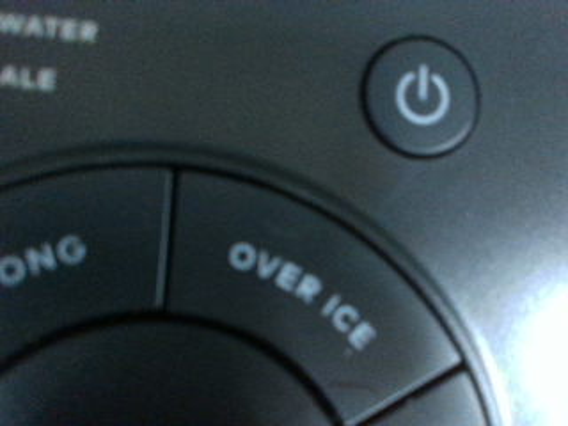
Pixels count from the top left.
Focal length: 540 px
> Say the depth of the point at (375, 151). [centimeters]
5.3
> Depth estimate for the point at (100, 174), please. [centimeters]
4.8
> What's the spatial distance between the point at (100, 174) and the point at (480, 364)? [centimeters]
4.0
> I want to know how far the point at (190, 47) is from the camera. [centimeters]
5.1
> I'd like the distance from the camera to the point at (414, 25). [centimeters]
5.5
> The point at (71, 400) is how far from the camera? [centimeters]
4.6
